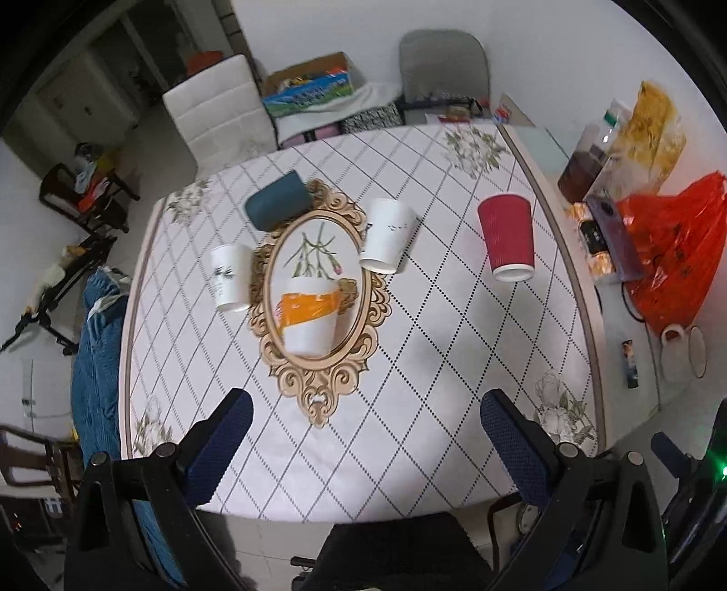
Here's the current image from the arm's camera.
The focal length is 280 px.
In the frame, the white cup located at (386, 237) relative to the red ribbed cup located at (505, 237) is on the left.
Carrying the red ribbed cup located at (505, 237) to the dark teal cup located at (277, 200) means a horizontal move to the left in the frame.
